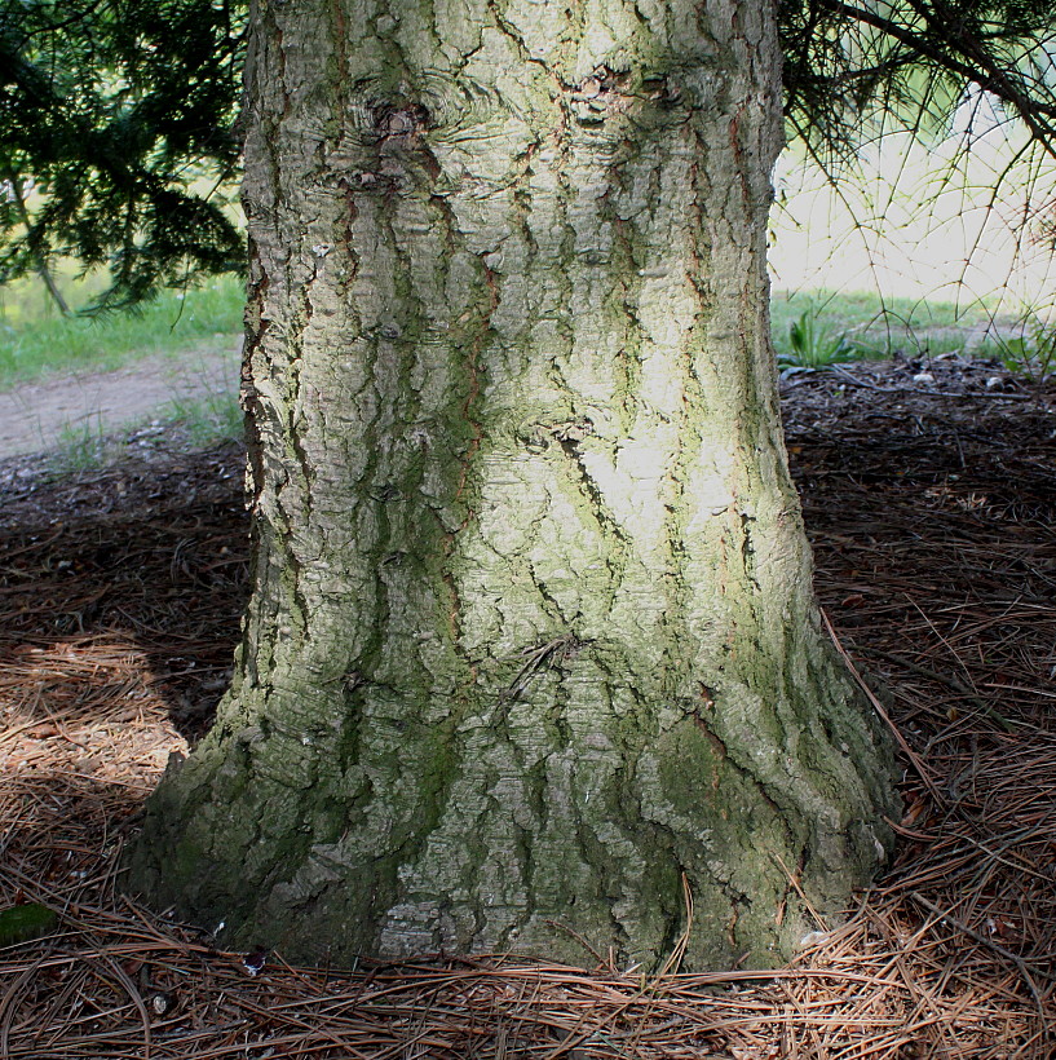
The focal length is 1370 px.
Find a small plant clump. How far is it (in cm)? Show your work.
Position in the image: (814, 344)
Endpoints: (789, 339), (860, 353)
Apparent span = sqrt((860 - 789)^2 + (353 - 339)^2) = 72 px
Real span: about 26.0 cm
Depth = focal length * real span / apparent span = 1370 * 26.0 / 72 = 494.7 cm
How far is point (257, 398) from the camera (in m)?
2.580
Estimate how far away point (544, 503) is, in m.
2.529
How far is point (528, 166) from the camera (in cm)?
246.8
